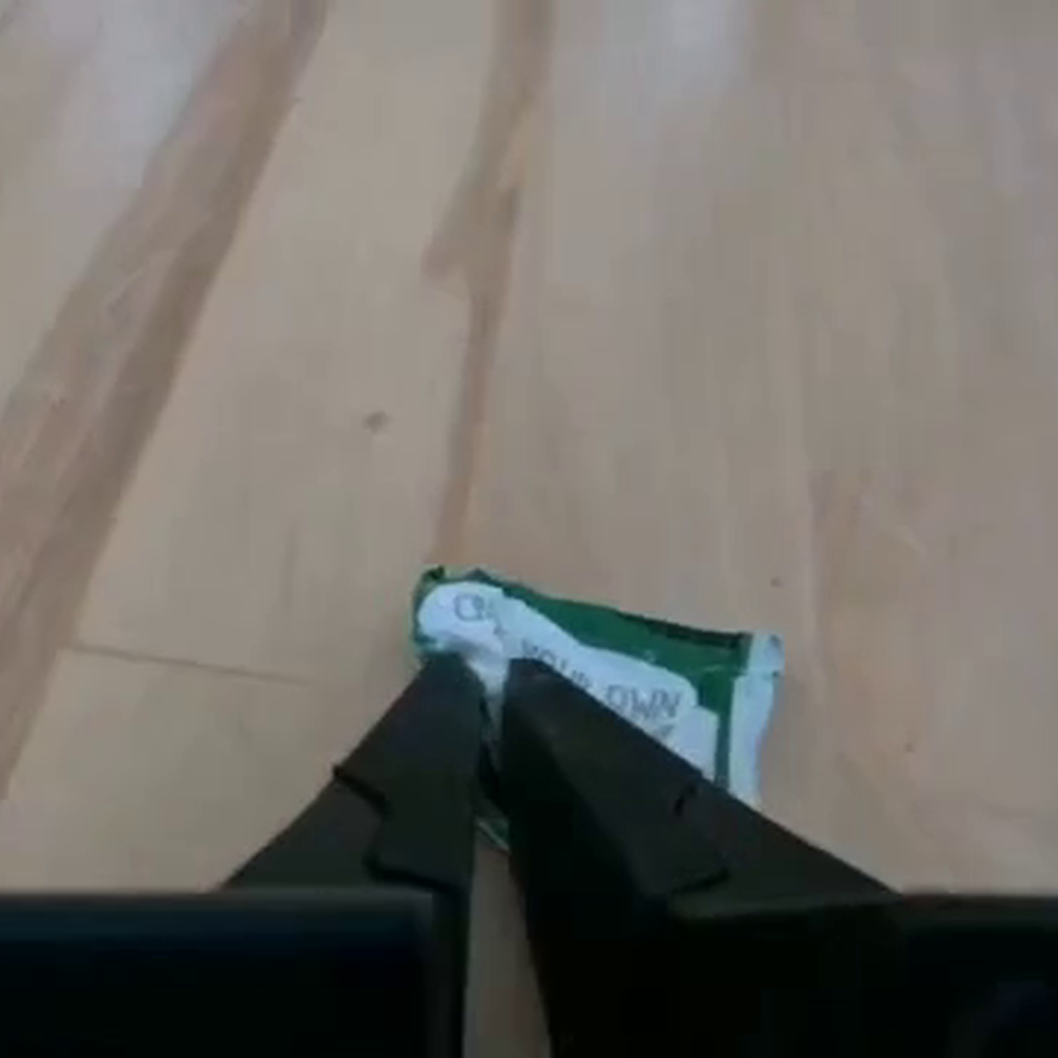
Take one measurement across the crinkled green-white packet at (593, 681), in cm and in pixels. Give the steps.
Real size ~ 4.2 cm
Edge pixels: (415, 643), (769, 720)
Size in the image = sqrt((769 - 415)**2 + (720 - 643)**2) = 362 px
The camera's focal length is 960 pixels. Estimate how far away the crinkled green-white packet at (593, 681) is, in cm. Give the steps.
Distance from the camera = focal length * real size / size in the image = 960 * 4.2 / 362 = 11.1 cm
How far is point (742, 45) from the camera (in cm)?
20.0
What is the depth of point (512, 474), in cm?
13.9
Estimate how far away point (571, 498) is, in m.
0.136
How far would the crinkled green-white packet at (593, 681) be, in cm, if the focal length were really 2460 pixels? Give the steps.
Distance from the camera = focal length * real size / size in the image = 2460 * 4.2 / 362 = 28.5 cm
